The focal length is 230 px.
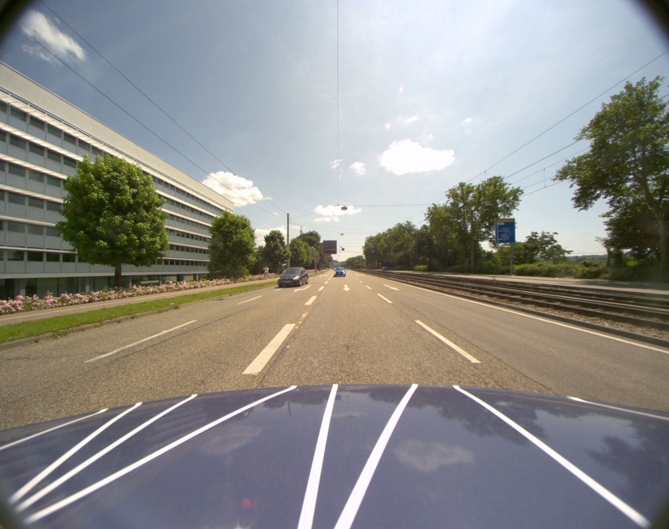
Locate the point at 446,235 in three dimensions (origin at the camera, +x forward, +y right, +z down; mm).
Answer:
(44263, 20926, -5882)

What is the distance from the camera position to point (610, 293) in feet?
35.9

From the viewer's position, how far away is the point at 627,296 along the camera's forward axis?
10.3 meters

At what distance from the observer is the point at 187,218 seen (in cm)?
5756

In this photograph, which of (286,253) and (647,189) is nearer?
(647,189)

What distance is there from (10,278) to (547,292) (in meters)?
51.7

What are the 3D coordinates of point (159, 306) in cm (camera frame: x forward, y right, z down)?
(1016, -763, 168)

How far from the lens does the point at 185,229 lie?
190ft

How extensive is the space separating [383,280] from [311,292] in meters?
11.4

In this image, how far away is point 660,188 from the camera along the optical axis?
1792 cm

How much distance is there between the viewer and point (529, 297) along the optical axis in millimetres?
10468

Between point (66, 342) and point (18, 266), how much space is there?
38.3 meters

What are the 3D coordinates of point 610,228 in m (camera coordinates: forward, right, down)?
(23.56, 27.55, -3.89)

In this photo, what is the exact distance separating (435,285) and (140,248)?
1921 cm

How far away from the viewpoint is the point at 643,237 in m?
20.8

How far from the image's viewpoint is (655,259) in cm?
1877

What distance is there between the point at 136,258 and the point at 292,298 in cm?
965

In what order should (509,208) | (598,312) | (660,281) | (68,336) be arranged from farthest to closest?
(509,208), (660,281), (598,312), (68,336)

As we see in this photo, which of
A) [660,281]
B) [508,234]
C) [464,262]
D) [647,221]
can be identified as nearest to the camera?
[660,281]

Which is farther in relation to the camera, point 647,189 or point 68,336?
point 647,189

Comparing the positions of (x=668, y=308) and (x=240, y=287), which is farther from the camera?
(x=240, y=287)

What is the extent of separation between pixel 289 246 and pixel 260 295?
30451 mm

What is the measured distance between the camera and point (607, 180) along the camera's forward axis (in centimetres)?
1890
